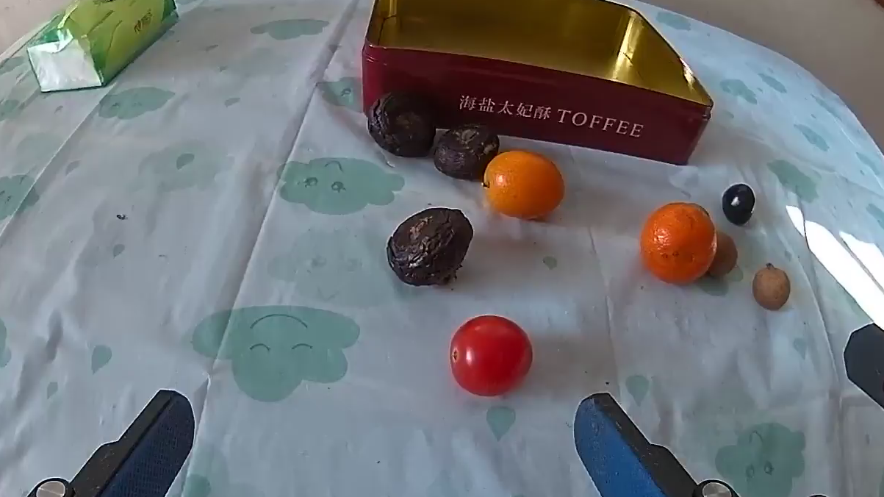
Question: Does a 7 centimetres opening suffice to grasp the dark round fruit at (427,246) across its width? Reply YES or NO.
Answer: YES

Question: Is the red tomato at (489,349) or is the dark round fruit at (427,246) the farther one from the camera?
Answer: The dark round fruit

Question: Identify the one closer to the camera: the small brown fruit at (770,283) or the green tissue pack at (125,7).
Answer: The small brown fruit

